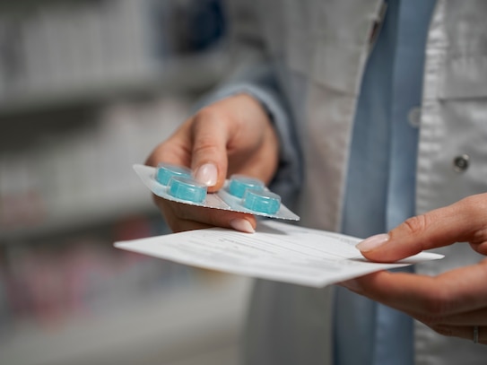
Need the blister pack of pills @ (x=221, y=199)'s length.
~9.2 cm
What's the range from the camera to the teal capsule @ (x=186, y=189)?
~45.6 cm
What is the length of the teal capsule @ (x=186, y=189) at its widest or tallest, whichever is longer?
~2.0 cm
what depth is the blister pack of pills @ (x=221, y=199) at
~48.1 cm
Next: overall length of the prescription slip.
~15.8 cm
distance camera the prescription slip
~43.0 cm
